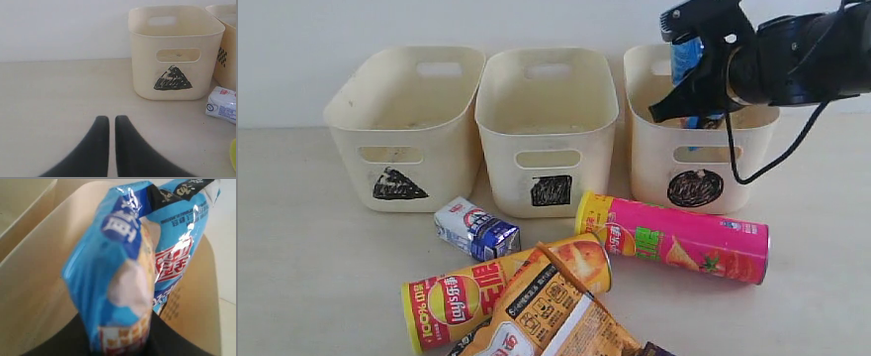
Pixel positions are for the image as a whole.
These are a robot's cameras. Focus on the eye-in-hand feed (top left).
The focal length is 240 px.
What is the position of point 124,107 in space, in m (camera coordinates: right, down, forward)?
(0.013, 0.038, 0.467)

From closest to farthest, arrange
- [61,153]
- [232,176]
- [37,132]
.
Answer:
[232,176] → [61,153] → [37,132]

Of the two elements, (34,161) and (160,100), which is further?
(160,100)

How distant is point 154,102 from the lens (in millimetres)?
479

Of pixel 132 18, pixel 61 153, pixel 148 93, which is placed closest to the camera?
pixel 61 153

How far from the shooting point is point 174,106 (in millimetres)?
466

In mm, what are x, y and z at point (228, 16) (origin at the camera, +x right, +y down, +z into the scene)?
(282, -184, 611)

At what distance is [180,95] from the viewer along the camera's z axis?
1.526ft

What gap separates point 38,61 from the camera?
0.664 meters

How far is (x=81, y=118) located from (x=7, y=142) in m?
0.127

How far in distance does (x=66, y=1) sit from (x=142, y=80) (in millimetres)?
299

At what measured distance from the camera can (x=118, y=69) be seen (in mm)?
608

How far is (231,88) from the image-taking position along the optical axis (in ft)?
1.568

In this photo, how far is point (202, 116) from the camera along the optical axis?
0.438 metres

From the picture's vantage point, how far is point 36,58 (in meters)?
0.676

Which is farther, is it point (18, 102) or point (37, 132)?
point (18, 102)

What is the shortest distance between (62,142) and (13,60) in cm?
39.6

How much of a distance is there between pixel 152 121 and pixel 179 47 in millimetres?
138

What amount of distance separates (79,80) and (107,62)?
11.8cm

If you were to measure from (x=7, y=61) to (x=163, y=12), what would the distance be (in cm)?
45.9

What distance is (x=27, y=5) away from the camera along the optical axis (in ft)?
1.949

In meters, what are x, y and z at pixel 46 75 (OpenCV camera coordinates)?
(-0.179, -0.031, 0.590)
